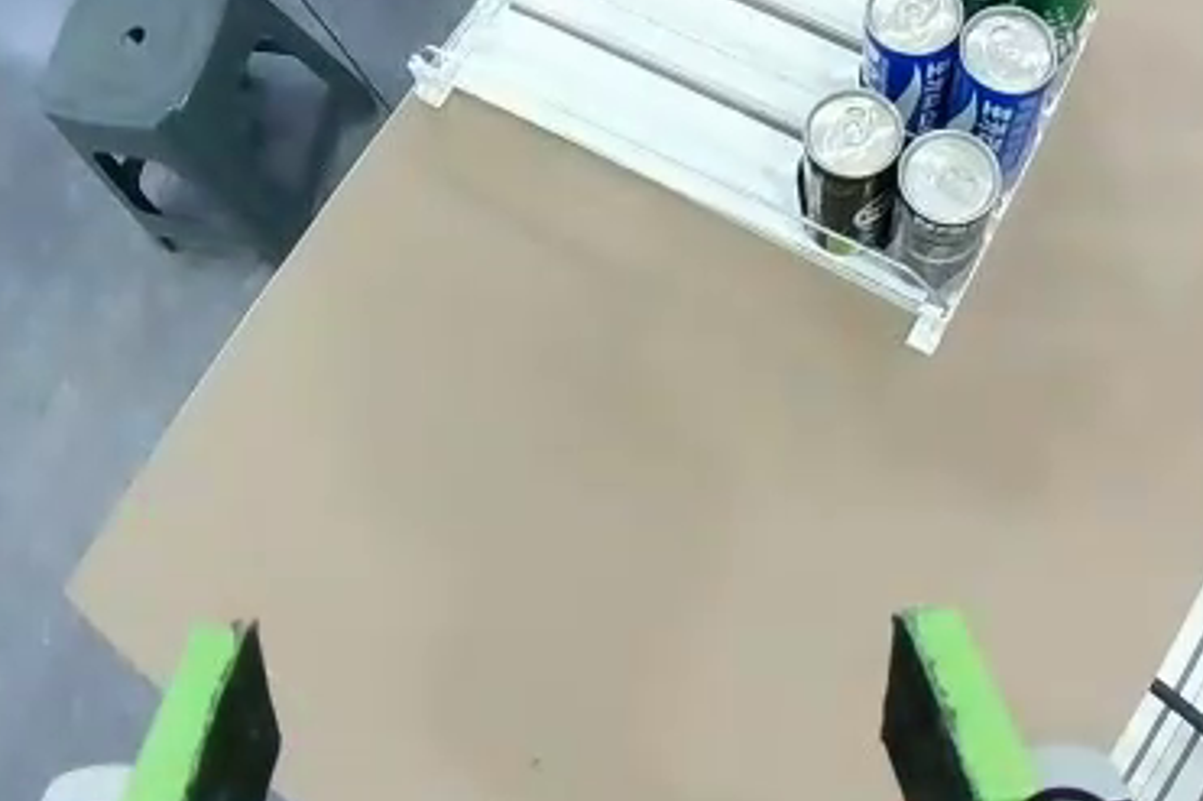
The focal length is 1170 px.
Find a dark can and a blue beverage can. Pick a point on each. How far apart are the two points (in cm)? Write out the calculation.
Dark can: pixel (854, 134), depth ≈ 58.3 cm
Blue beverage can: pixel (912, 14), depth ≈ 58.0 cm
Difference in the image plane ≈ 7.1 cm
Depth difference = 58.3 - 58.0 = 0.3 cm
Total distance = √(difference in the image plane² + depth difference²) = √(7.1² + 0.3²) = 7.1 cm
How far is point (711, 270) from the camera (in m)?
0.704
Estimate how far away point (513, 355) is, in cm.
70.9
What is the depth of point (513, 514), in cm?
67.6
